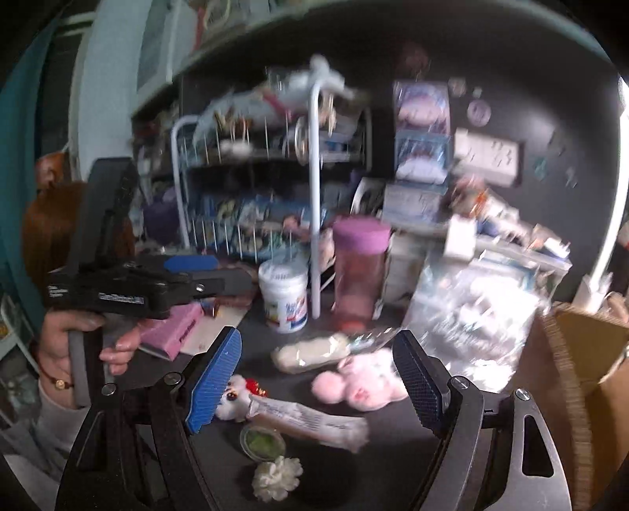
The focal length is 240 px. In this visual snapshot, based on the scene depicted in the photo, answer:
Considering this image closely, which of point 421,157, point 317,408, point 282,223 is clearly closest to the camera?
point 317,408

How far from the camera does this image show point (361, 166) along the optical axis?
50.5 cm

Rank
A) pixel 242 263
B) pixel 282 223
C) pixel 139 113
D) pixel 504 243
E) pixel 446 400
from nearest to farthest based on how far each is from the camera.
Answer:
pixel 446 400 < pixel 504 243 < pixel 282 223 < pixel 242 263 < pixel 139 113

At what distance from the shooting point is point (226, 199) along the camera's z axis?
476 mm

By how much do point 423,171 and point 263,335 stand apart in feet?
1.147

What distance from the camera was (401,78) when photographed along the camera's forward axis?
36.9 centimetres

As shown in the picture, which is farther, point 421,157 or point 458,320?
point 421,157

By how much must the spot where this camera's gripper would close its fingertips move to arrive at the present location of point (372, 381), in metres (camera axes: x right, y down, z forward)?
(0.063, 0.087, 0.109)

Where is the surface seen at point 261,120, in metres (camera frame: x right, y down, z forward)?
(-0.079, -0.221, 0.308)

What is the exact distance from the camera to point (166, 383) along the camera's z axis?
69 mm

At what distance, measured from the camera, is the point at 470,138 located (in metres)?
0.370

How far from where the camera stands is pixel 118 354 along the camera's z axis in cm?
14.3

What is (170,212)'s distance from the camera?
567 millimetres

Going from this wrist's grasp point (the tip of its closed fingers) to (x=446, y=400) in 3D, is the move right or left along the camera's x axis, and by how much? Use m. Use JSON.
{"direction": "right", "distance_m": 0.044}

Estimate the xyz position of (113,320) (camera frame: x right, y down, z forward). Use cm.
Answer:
(-15.8, 4.1, 13.8)

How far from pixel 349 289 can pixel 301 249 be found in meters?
0.125

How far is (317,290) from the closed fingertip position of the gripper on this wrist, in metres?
0.245

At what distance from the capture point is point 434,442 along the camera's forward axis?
0.615 feet

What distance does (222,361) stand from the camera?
0.302 ft

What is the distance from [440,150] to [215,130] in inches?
14.94

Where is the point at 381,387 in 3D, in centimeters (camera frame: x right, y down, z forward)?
(7.4, 13.0, 23.4)

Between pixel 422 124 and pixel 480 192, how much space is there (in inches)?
5.69

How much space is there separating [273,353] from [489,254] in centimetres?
32.9

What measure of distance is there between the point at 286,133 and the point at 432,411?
1.159ft

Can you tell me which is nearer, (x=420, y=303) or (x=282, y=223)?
(x=420, y=303)

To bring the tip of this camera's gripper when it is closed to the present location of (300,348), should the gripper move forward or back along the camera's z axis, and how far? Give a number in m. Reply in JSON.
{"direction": "forward", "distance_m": 0.137}

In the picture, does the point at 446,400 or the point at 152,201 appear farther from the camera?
the point at 152,201
